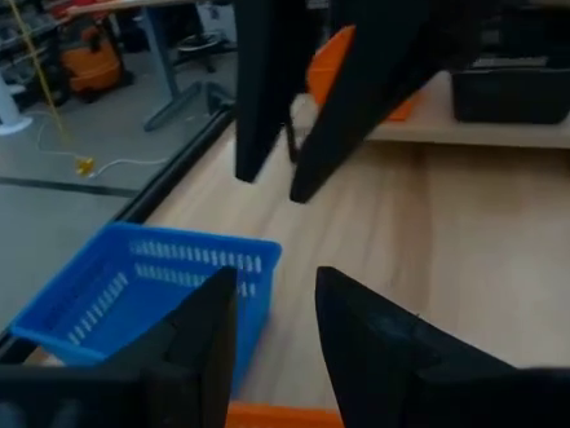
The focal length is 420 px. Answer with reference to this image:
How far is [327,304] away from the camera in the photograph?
96mm

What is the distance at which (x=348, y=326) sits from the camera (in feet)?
0.276

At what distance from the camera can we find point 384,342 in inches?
2.73

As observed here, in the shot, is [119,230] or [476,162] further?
[476,162]

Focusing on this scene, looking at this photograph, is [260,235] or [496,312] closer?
[496,312]

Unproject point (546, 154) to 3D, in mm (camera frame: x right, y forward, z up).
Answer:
(257, 437, 59)

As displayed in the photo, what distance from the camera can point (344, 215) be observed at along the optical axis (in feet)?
1.306

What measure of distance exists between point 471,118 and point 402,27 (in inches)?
12.62

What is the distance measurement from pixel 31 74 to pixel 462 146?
12.679ft

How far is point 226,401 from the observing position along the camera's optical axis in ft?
0.283

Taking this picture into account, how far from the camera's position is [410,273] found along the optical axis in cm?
33.1

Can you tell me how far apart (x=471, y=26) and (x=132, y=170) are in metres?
2.405

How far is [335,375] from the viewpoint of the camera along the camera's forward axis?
0.093 metres

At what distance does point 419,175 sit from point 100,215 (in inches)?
74.37

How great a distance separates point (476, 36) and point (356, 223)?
0.261 m

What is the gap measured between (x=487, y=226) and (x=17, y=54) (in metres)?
4.079

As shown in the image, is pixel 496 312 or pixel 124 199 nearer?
pixel 496 312

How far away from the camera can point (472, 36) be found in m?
0.134

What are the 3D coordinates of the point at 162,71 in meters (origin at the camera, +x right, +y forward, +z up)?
(-0.869, 2.885, 1.004)

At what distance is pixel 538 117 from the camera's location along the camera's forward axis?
15.25 inches

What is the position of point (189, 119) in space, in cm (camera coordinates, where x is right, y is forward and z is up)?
(-65.2, 279.4, 64.0)

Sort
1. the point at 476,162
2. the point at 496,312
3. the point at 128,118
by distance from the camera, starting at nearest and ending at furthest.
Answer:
the point at 496,312 < the point at 476,162 < the point at 128,118

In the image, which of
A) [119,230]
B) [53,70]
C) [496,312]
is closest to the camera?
[496,312]
